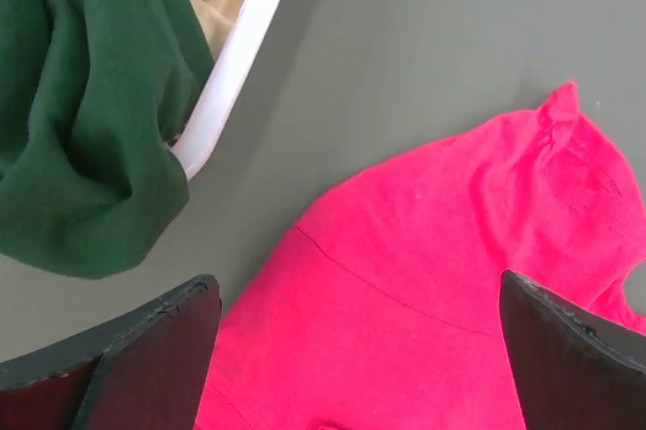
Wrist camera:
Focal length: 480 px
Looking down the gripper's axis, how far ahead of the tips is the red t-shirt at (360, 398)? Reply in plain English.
About 1.8 cm along the axis.
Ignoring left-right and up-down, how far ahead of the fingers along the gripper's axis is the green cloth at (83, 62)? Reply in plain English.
Something like 7.0 cm.
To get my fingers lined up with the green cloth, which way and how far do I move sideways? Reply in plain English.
That's 9.8 cm to the left.
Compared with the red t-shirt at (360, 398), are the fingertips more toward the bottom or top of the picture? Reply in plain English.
The fingertips are closer to the top edge than the red t-shirt at (360, 398).
